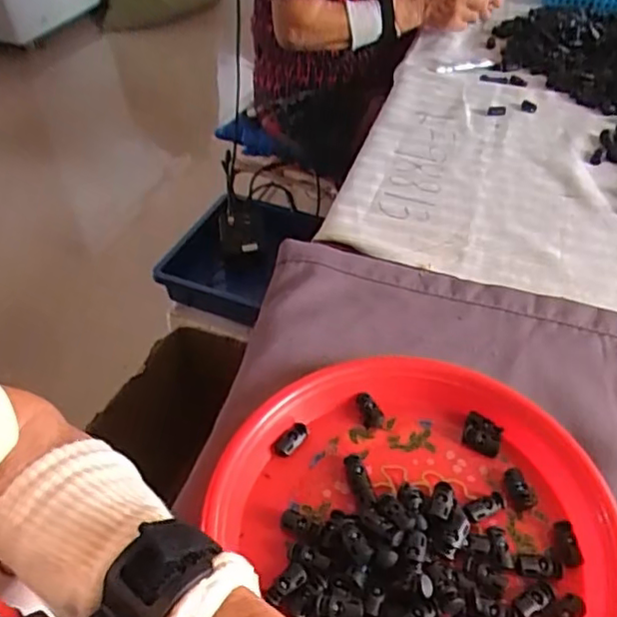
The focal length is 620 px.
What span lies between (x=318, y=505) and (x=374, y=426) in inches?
2.92

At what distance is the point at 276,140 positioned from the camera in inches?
44.29

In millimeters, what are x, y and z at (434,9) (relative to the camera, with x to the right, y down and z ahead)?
(205, -484, 984)

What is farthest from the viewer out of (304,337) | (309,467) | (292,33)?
(292,33)

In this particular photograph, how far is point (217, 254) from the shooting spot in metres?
1.032

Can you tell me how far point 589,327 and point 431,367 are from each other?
6.48 inches

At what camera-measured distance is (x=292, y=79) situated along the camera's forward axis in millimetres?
1068

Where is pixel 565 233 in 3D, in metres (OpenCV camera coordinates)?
(0.266, -0.078, 0.634)

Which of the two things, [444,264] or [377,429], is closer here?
[377,429]

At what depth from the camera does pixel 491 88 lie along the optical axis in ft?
2.819

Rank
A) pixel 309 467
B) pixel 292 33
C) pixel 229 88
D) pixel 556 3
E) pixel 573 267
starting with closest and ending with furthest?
1. pixel 309 467
2. pixel 573 267
3. pixel 292 33
4. pixel 556 3
5. pixel 229 88

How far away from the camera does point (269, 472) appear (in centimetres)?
44.2

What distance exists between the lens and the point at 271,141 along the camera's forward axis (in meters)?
1.137

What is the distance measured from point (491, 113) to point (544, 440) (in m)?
0.524

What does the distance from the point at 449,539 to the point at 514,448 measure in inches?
3.83

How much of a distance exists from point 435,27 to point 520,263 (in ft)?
1.930

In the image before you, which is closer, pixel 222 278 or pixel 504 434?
pixel 504 434

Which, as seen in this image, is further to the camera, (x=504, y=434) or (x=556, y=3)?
(x=556, y=3)

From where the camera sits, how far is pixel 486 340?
0.524 m

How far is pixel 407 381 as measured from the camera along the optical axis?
1.560 ft

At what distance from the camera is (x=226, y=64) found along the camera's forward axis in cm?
251.0

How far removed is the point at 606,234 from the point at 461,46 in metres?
0.495

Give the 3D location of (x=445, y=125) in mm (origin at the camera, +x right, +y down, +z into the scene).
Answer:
(176, -234, 782)
